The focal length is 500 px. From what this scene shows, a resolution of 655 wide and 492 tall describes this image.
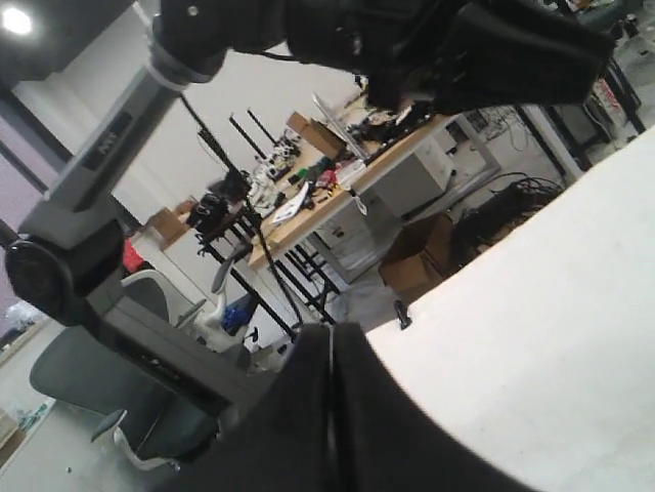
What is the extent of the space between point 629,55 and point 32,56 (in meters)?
5.037

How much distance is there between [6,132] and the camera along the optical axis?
430.0 centimetres

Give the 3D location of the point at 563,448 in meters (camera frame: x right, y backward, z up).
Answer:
(0.207, -0.445, -0.200)

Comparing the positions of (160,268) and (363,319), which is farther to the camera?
(160,268)

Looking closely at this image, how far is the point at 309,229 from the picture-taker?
1.906m

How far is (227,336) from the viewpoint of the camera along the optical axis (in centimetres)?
254.0

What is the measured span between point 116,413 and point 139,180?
365.7 centimetres

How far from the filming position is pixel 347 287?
317.3 cm

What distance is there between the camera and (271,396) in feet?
0.277

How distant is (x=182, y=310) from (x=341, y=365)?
8.349ft

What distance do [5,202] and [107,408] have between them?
222.6cm

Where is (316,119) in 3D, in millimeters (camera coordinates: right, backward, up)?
(-57, -2413, 494)

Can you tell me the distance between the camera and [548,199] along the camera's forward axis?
1.996 metres

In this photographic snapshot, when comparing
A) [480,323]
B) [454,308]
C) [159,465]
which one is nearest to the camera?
[480,323]

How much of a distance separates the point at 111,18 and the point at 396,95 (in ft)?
17.732

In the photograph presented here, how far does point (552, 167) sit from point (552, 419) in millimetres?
2307

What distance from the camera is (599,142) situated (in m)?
2.376

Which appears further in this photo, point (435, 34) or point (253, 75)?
point (253, 75)

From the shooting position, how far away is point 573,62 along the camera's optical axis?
24.8 centimetres

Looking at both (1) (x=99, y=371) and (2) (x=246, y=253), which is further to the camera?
(2) (x=246, y=253)

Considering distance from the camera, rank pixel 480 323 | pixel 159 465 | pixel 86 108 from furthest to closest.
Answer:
pixel 86 108 > pixel 159 465 > pixel 480 323

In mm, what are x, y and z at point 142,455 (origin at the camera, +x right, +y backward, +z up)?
(-784, -2125, -985)

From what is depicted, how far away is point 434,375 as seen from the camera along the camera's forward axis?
64.9 centimetres
